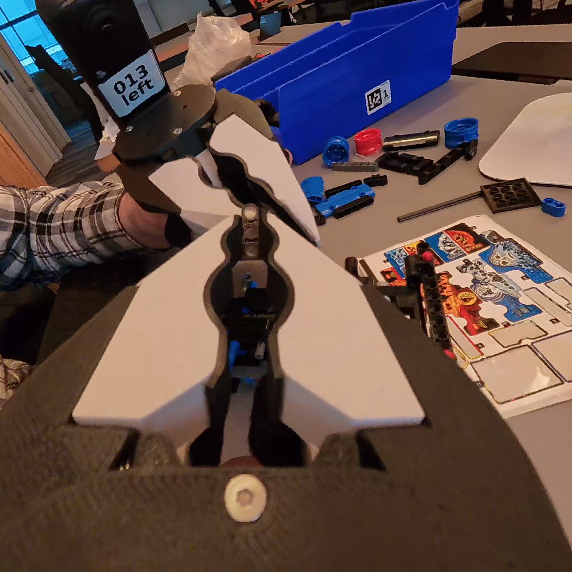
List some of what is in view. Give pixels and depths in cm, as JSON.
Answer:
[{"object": "blue bin", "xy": [354, 74], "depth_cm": 41.7}, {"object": "sticker sheet", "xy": [515, 309], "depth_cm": 23.1}]

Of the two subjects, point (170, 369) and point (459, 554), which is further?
point (170, 369)

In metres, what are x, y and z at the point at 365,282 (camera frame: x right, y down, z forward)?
(0.052, -0.005, 0.251)

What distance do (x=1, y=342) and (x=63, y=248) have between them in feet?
0.795

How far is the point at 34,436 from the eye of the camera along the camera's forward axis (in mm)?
59

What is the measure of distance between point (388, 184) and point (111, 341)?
0.342 meters

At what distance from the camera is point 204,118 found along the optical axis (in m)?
0.202

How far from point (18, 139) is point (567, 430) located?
4.856 meters

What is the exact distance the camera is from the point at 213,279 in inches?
3.75

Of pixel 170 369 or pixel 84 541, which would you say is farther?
pixel 170 369

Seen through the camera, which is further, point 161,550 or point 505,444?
point 505,444

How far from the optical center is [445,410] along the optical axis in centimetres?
7.1

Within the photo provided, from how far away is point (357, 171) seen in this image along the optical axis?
401mm

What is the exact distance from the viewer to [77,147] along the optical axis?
436.3cm

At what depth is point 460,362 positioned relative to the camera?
0.216 m

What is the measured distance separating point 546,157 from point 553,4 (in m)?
2.839

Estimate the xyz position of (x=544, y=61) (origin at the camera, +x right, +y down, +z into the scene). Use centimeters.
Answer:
(32.1, -28.5, 45.7)

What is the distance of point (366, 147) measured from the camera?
41.3 centimetres
